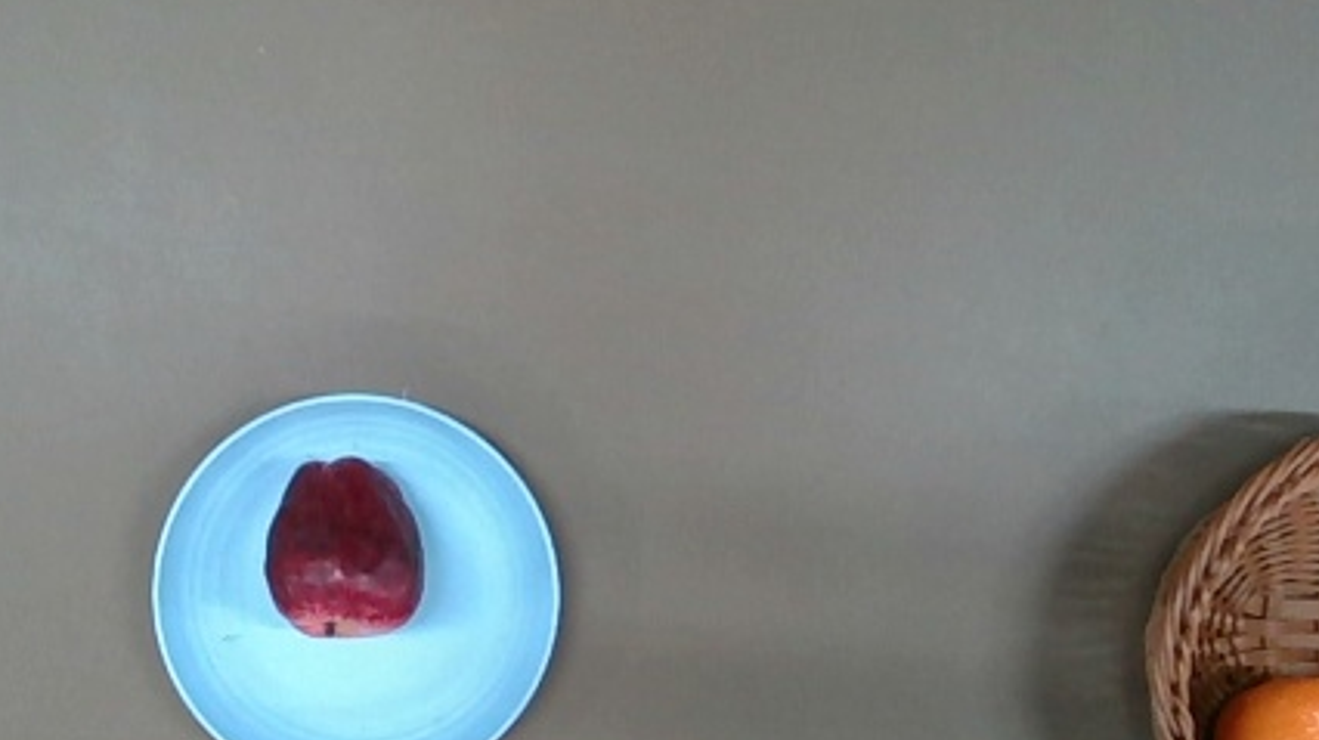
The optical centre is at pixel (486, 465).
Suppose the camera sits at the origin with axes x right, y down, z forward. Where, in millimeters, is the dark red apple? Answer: (-64, 42, 536)
